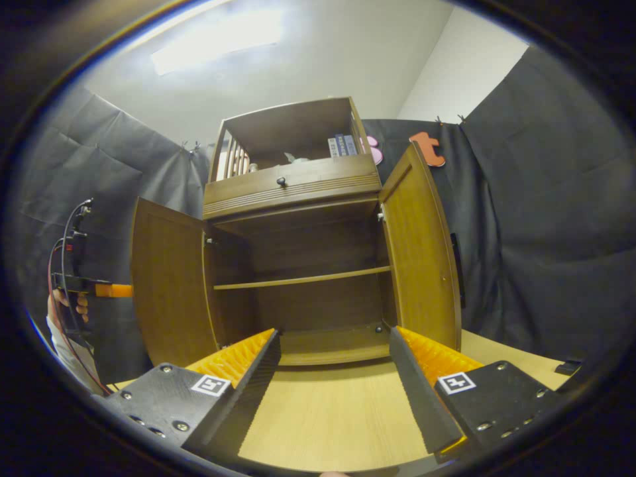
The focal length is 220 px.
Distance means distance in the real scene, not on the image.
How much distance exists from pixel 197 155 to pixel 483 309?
1615 mm

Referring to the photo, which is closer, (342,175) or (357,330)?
(342,175)

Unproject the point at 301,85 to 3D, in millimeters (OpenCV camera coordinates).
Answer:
(-172, -1465, 1331)

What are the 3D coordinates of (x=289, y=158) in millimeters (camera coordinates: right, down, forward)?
(-105, -328, 709)

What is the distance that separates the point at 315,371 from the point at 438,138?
1.173m

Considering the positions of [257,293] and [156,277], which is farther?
[257,293]

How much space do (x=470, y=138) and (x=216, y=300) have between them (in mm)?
1283

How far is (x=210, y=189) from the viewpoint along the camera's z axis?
1.792 feet

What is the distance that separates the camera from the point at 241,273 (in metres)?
0.666

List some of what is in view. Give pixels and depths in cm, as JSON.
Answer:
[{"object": "shoe cabinet", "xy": [300, 264], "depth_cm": 73.7}]

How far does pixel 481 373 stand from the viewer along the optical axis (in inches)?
2.11

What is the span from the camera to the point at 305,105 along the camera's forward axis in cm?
60.8

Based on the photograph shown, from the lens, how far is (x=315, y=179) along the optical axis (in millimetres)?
512

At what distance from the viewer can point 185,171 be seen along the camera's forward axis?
2.807 feet

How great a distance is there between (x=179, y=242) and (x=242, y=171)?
1.647 ft

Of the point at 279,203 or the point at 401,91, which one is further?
the point at 401,91

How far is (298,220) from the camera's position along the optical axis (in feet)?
2.042

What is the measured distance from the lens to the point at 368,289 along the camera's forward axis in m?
0.698
